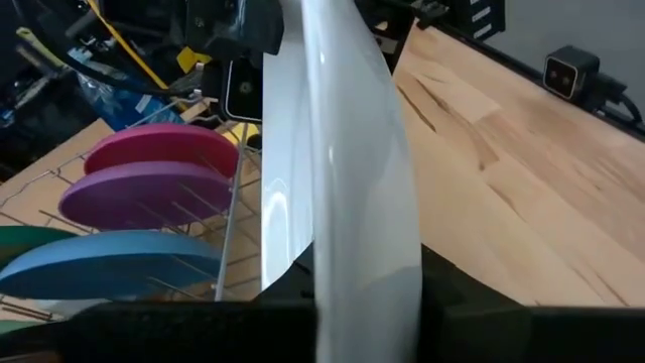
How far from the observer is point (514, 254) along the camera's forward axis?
0.30 meters

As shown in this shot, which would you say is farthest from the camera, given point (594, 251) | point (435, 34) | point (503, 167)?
point (435, 34)

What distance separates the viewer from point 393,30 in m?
0.22

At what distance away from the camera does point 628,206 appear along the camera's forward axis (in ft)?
0.93

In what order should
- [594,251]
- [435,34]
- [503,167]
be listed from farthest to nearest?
[435,34], [503,167], [594,251]

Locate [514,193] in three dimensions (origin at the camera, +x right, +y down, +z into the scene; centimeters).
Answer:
(19.7, 0.8, 33.8)

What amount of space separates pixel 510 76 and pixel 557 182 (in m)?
0.17

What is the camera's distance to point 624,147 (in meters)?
0.31

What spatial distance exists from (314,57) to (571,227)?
1.068 ft

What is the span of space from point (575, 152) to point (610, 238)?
0.10 m

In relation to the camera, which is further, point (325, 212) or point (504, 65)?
point (504, 65)

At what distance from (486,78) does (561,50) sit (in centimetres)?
8.9

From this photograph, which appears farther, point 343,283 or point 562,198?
point 562,198

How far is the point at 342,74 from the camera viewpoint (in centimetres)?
7.2

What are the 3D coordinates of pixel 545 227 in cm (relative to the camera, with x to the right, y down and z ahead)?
(20.8, 4.0, 30.5)

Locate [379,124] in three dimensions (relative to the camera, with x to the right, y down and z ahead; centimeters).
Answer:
(1.3, -1.4, 7.7)

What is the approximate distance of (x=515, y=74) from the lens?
16.72 inches

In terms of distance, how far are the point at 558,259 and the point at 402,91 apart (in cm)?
31.9

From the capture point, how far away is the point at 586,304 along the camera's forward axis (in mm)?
260

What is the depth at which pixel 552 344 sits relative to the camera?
34 millimetres

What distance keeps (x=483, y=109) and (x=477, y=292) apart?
412 mm

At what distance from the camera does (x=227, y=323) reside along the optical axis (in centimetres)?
3.5

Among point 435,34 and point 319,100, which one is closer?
point 319,100
